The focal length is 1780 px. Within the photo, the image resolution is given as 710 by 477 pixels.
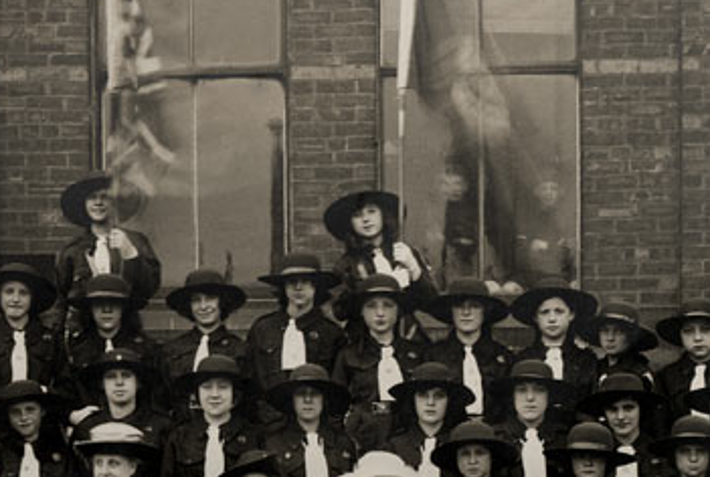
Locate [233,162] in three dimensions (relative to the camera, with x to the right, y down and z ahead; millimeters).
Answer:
(-697, -435, 10231)

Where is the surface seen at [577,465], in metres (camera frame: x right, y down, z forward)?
(0.90, 0.93, 7.30)

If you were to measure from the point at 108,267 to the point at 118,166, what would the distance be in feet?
5.43

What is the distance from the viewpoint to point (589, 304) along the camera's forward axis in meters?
8.38

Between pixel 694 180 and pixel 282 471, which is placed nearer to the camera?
pixel 282 471

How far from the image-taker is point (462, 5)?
406 inches

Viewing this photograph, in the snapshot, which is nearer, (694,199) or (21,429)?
(21,429)

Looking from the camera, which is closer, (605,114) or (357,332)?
(357,332)

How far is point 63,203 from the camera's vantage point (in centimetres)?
902

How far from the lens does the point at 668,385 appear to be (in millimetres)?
8179

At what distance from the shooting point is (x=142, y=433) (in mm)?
7482

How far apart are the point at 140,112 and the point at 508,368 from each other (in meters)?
3.18

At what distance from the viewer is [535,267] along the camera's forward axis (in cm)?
1026

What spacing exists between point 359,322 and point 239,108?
247cm

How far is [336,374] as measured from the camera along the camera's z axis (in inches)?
319

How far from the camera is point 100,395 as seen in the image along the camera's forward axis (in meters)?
7.90

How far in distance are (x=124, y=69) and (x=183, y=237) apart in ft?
3.32

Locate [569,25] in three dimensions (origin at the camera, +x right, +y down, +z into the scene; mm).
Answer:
(1210, -1208, 10343)

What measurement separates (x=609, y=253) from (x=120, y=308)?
3177 millimetres

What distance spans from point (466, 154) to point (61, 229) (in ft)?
7.71

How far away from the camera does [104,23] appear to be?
10199 mm
